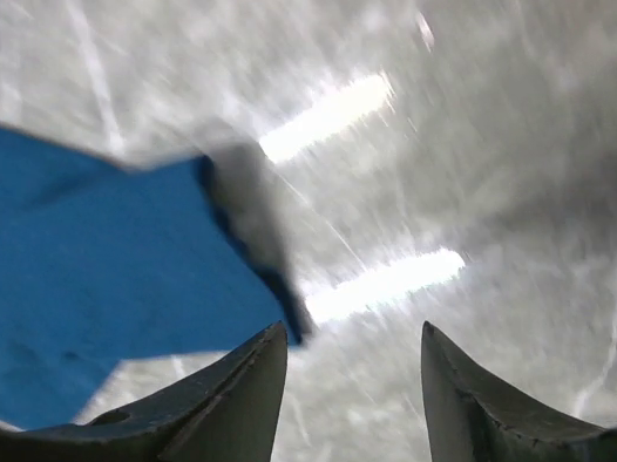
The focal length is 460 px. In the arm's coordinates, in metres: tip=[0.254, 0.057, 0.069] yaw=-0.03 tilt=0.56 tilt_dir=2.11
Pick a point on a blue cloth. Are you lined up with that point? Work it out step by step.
Blue cloth: pixel (113, 264)
Going straight down, the gripper lands at: (403, 267)
Error right in the picture ≈ -0.156 m
Error up in the picture ≈ -0.013 m
Picture right, in the arm's axes = (cos(yaw), sin(yaw)) = (cos(-0.03), sin(-0.03)) = (1.000, -0.030)
Picture up, in the arm's axes = (-sin(yaw), cos(yaw)) = (0.030, 1.000)
Move = error right * picture right + error up * picture up = -0.156 * (1.000, -0.030) + (-0.013) * (0.030, 1.000) = (-0.156, -0.008) m
Goal = tip + move = (0.254, 0.057) + (-0.156, -0.008) = (0.098, 0.049) m
Distance to move = sqrt((-0.156)^2 + (-0.008)^2) = 0.156 m
Lined up (within 0.02 m)? 0.156 >= 0.02, so no
